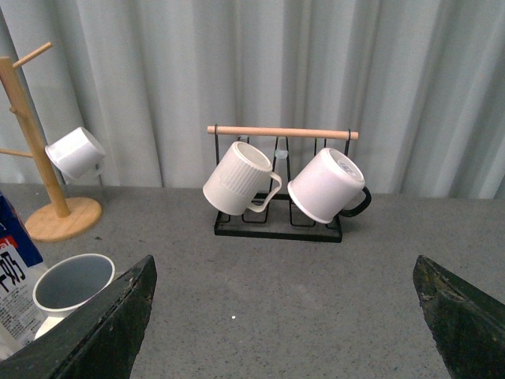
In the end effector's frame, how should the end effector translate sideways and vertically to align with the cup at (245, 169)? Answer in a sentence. Move the gripper 0.8 in to the left and 5.3 in down.
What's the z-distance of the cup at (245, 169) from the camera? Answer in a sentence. It's 18.5 in away.
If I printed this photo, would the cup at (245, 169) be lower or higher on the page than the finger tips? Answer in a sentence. The cup at (245, 169) is higher in the photo.
